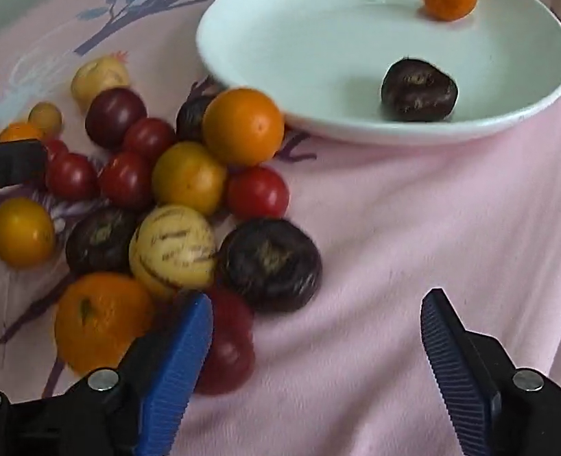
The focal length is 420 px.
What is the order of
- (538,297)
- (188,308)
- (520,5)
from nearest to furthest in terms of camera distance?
(188,308), (538,297), (520,5)

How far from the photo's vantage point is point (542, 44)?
0.230 metres

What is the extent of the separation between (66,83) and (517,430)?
1.213ft

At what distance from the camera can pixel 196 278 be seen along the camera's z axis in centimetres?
16.5

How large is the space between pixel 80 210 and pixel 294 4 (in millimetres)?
234

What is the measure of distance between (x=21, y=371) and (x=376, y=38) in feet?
1.001

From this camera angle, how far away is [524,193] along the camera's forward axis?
0.618ft

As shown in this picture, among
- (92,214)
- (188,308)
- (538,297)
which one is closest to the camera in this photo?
(188,308)

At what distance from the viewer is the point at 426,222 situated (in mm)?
188

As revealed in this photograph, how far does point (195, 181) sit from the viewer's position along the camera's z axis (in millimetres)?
185

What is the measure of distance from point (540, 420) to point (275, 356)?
11.5 cm

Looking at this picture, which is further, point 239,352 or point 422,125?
point 422,125

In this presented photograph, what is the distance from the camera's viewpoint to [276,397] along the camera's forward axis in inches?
6.03

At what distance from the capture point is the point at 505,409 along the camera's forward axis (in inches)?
2.71

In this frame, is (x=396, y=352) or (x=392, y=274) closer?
(x=396, y=352)

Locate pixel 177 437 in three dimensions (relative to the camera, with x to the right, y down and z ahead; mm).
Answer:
(-41, 82, 147)

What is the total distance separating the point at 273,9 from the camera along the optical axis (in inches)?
12.17

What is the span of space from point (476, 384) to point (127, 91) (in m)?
0.229

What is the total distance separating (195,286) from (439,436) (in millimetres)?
109

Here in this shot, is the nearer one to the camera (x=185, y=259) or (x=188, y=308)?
(x=188, y=308)

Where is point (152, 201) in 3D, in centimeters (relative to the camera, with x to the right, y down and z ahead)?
(-6.5, -1.2, 20.9)

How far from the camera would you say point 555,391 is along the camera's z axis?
6.6cm

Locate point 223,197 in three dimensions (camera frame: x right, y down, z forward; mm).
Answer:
(-26, -14, 193)
